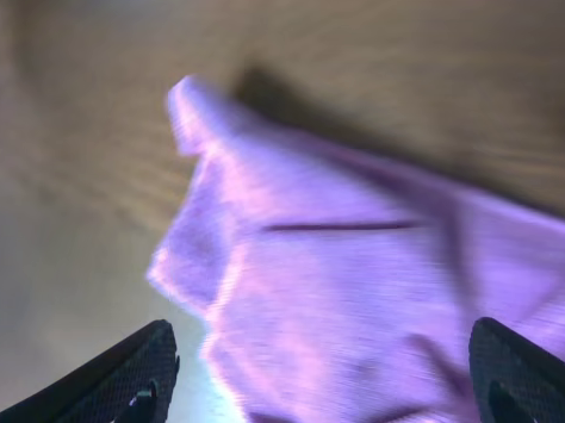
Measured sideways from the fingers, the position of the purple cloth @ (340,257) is 11mm right.
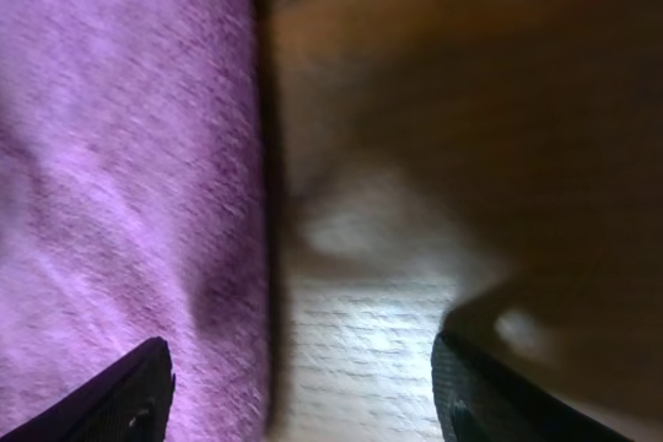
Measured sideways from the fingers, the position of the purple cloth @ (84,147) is 70mm left.
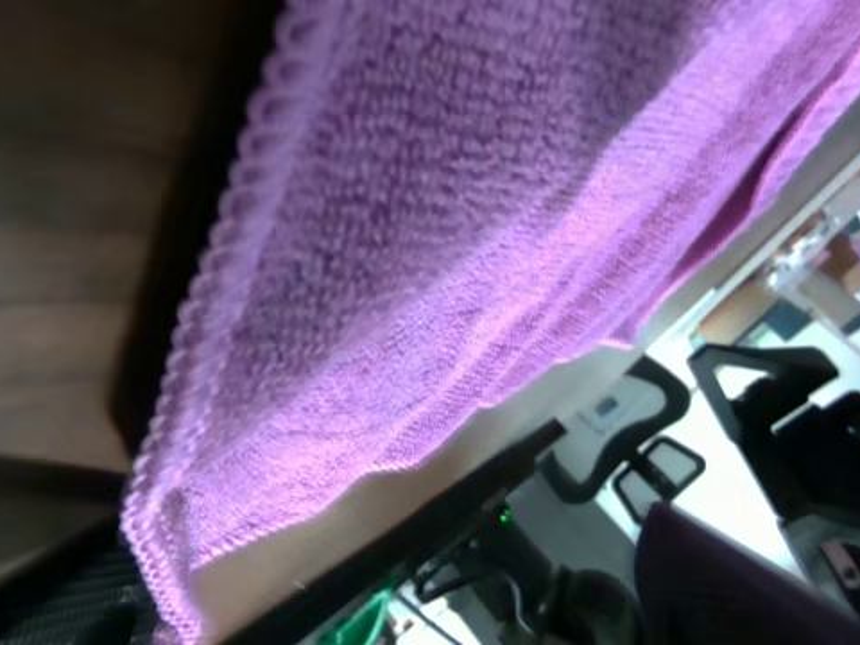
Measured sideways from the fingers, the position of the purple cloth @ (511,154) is 17mm right.
